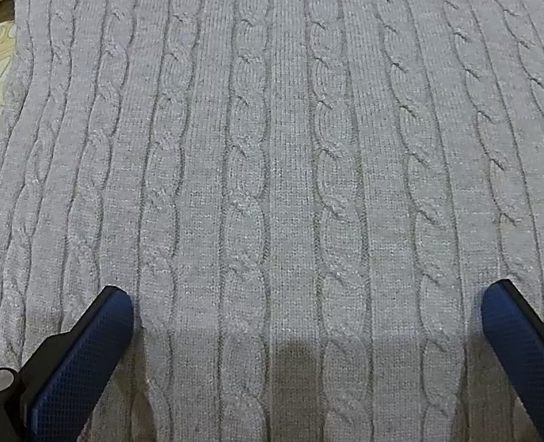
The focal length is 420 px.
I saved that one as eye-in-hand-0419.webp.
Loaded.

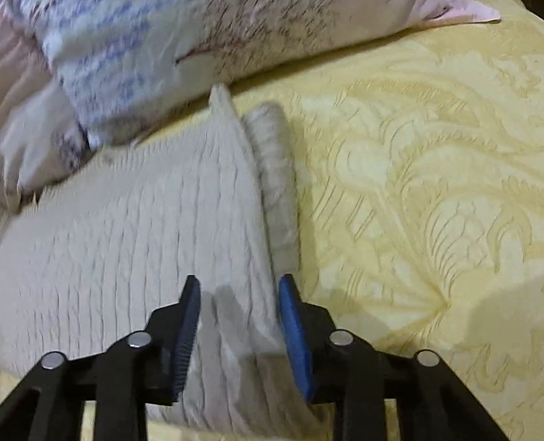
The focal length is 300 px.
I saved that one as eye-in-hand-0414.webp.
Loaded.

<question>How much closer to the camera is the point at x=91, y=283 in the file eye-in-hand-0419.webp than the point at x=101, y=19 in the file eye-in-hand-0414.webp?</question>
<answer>0.053 m</answer>
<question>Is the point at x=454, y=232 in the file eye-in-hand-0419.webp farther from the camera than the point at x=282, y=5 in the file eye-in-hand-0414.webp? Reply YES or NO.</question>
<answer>NO</answer>
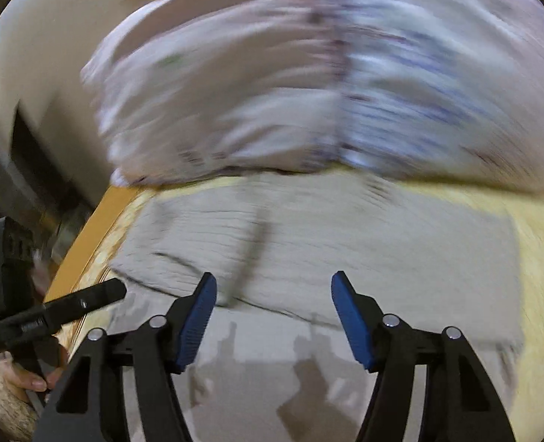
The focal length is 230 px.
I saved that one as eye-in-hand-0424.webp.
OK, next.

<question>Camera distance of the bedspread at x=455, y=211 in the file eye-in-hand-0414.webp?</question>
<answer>~0.138 m</answer>
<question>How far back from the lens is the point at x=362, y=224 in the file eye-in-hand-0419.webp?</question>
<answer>~0.117 m</answer>
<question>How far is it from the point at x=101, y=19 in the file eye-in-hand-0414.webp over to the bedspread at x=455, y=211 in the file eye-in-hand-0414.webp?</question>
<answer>~0.286 m</answer>
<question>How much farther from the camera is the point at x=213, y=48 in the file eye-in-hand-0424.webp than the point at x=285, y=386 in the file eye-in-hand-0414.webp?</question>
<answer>0.098 m</answer>
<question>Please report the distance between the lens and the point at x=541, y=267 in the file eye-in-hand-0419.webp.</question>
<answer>~0.106 m</answer>
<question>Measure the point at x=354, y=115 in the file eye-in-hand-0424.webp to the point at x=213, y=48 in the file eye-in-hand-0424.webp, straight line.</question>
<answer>~0.188 m</answer>
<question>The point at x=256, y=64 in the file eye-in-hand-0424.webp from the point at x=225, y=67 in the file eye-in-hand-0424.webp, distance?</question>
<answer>~0.037 m</answer>
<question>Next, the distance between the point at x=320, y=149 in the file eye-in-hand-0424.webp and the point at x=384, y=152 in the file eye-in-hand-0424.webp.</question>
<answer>~0.084 m</answer>
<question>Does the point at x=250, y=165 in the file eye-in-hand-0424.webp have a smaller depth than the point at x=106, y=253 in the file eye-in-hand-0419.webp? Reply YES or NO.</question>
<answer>NO</answer>
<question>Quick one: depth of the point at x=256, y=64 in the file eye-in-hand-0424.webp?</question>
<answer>~0.226 m</answer>
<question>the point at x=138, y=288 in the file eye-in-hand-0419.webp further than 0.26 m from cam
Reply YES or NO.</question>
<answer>NO</answer>
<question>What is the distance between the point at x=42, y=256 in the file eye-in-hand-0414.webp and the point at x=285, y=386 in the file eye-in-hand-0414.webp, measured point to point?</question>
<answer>~0.281 m</answer>
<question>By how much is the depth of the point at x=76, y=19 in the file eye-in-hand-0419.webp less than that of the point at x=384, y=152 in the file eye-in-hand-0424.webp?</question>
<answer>0.086 m</answer>
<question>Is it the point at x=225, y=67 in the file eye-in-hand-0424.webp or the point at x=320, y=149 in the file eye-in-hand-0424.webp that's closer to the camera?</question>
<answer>The point at x=225, y=67 in the file eye-in-hand-0424.webp</answer>
